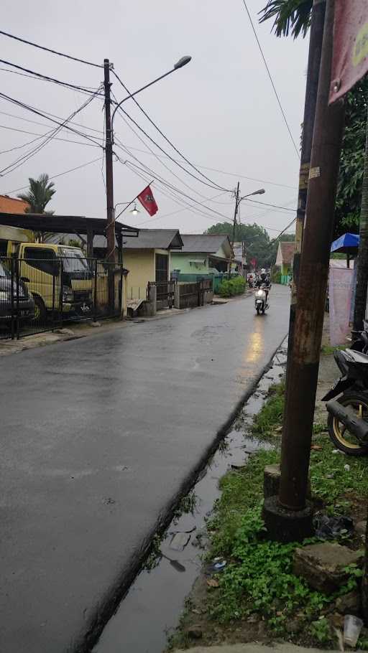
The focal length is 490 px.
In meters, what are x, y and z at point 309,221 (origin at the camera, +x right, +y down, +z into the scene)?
(0.72, -0.60, 2.81)

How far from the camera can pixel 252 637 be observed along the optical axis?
241cm

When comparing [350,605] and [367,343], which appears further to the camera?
[367,343]

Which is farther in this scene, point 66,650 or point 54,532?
point 54,532

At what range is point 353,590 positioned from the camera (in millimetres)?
2557

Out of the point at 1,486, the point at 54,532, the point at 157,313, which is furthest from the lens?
the point at 157,313

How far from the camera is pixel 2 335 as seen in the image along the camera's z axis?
12.3m

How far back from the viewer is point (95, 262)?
53.8 ft

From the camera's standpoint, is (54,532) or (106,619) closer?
(106,619)

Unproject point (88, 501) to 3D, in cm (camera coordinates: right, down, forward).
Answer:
(-75, 138, 385)

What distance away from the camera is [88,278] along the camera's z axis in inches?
644

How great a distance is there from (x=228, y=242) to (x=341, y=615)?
46.9 metres

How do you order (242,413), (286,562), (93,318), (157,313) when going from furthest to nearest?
(157,313), (93,318), (242,413), (286,562)

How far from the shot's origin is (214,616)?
2604mm

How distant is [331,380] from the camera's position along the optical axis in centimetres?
836

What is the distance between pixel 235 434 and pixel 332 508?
7.95 ft

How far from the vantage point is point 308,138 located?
360 cm

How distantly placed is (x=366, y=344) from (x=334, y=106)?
11.0ft

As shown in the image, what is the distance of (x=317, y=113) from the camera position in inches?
111

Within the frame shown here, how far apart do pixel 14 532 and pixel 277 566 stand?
1.78 metres

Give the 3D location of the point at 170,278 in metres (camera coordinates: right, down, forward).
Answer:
(-0.85, -3.07, 31.64)

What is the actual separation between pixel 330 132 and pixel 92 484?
10.6ft

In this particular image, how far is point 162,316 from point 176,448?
1620 centimetres
